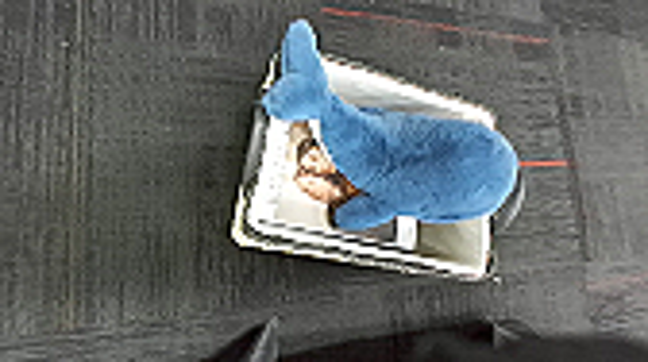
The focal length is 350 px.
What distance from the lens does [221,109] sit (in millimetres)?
607

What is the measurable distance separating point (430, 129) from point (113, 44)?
52.3 cm

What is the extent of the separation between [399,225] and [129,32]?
554 mm

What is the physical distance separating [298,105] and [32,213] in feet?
1.41

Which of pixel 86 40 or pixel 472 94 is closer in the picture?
pixel 86 40

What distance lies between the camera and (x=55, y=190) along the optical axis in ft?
1.68

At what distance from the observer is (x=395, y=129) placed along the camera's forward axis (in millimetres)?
489

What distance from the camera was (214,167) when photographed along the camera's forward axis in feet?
1.94

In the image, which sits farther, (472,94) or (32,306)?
(472,94)

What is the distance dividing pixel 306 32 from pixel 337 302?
0.45 m

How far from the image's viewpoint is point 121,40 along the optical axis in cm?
57.0

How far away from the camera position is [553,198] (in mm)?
833

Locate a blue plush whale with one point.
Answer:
(414, 163)

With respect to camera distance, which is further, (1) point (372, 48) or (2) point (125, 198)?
(1) point (372, 48)

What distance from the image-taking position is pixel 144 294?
1.742 feet

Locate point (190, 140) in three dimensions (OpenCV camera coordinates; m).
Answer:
(-0.217, -0.085, 0.584)

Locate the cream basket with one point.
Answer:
(445, 259)

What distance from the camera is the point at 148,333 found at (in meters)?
0.53

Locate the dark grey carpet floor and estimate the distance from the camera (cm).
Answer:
[117,175], 54.2 cm

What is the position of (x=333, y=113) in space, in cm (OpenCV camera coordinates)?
(1.9, -10.0, 45.0)
